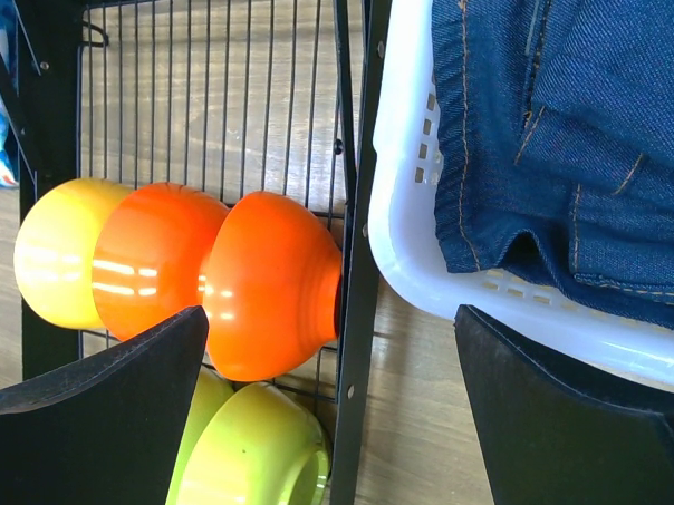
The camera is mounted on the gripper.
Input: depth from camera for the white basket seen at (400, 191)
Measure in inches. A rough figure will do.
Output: Estimated at 7 in.
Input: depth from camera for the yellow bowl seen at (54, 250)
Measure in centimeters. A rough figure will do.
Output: 27 cm or so.
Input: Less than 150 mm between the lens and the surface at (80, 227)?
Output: nope
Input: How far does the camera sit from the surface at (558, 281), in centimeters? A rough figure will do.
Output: Approximately 17 cm.
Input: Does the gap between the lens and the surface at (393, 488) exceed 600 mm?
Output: nope
